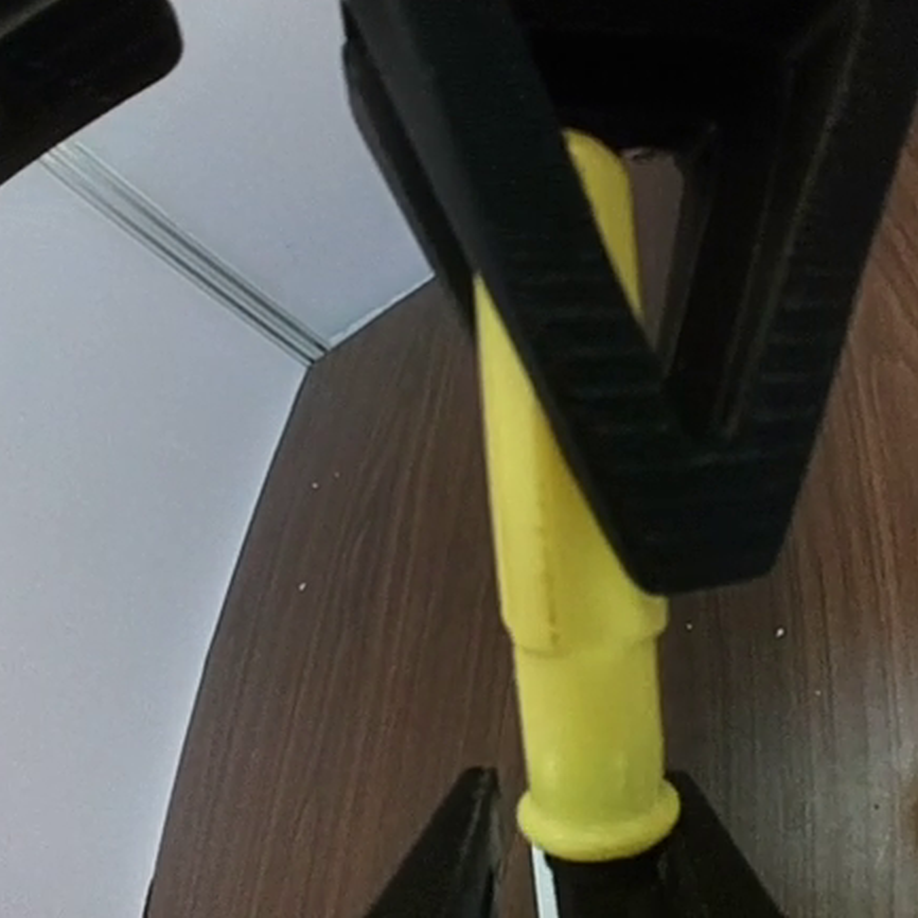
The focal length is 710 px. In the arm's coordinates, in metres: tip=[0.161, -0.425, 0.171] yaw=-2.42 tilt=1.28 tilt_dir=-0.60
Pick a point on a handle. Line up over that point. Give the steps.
Handle: at (560, 579)
Going straight down, the gripper lands at: (889, 869)
Offset right in the picture ≈ 0.028 m, after correcting for the viewing angle (in raw pixels, the point is left of the landing spot)
Offset up in the picture ≈ 0.010 m
Picture right, in the arm's axes = (cos(yaw), sin(yaw)) = (cos(-2.42), sin(-2.42)) = (-0.751, -0.661)
Picture up, in the arm's axes = (-sin(yaw), cos(yaw)) = (0.661, -0.751)
Move = offset right × picture right + offset up × picture up = 0.028 × (-0.751, -0.661) + 0.010 × (0.661, -0.751) = (-0.014, -0.026) m
Goal = tip + move = (0.161, -0.425) + (-0.014, -0.026) = (0.147, -0.451) m
Distance to move = √((-0.014)² + (-0.026)²) = 0.030 m
Lined up before the move (within 0.02 m)? 0.030 ≥ 0.02, so no
